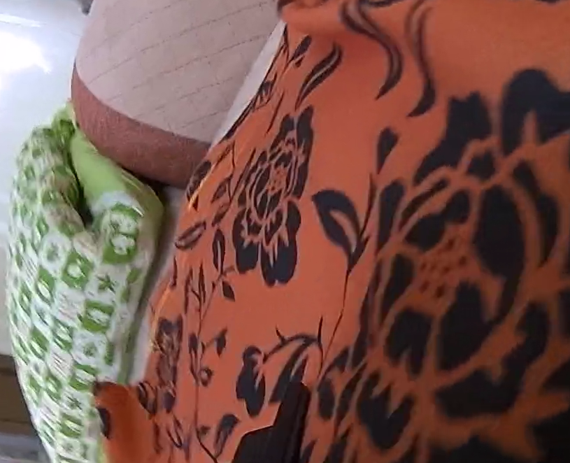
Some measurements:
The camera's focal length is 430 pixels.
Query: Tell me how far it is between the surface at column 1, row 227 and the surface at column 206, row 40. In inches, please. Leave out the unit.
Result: 33.1
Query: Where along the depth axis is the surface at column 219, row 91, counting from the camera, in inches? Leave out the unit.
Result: 19.7
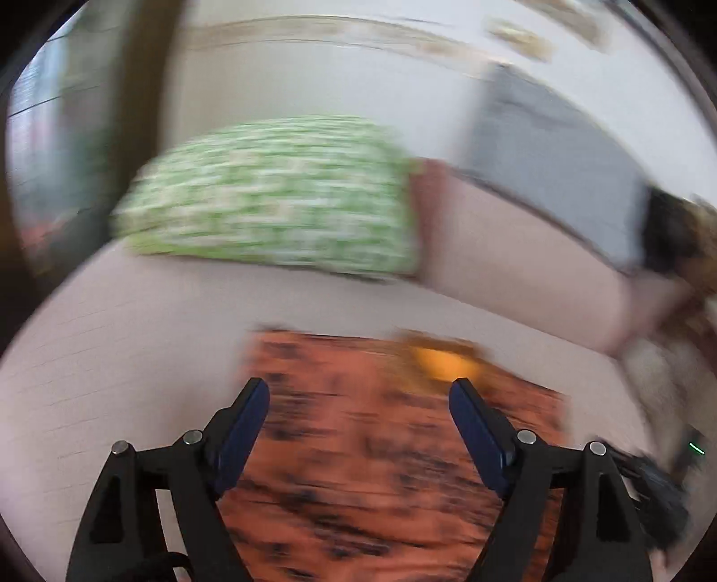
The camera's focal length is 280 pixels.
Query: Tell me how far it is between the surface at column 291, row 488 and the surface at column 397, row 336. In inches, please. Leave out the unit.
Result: 10.8
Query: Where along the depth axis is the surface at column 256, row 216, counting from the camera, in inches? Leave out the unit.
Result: 14.5
